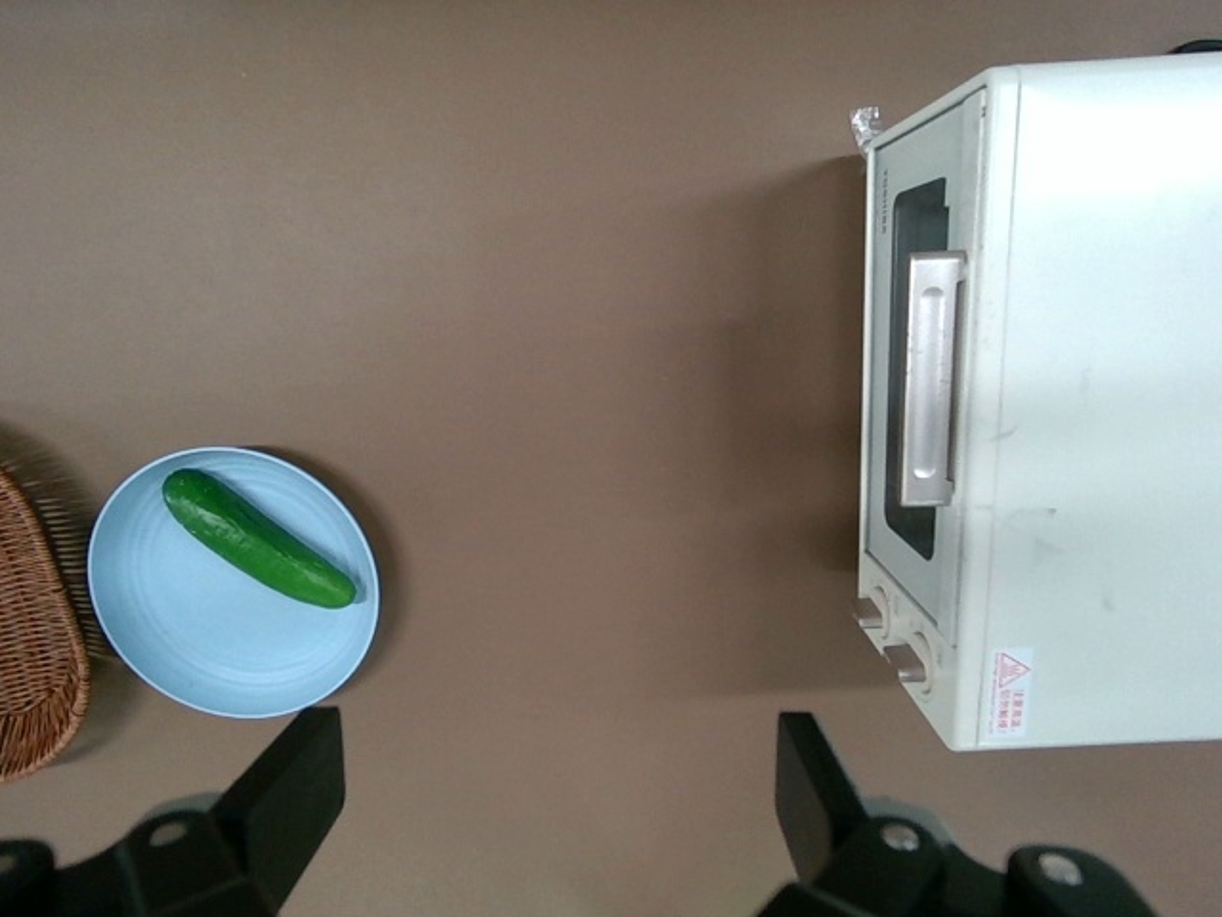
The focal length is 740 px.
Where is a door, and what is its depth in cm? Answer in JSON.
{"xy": [915, 556], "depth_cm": 46.4}
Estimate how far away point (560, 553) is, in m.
0.598
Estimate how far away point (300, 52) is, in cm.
51.2
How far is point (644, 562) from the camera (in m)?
0.602
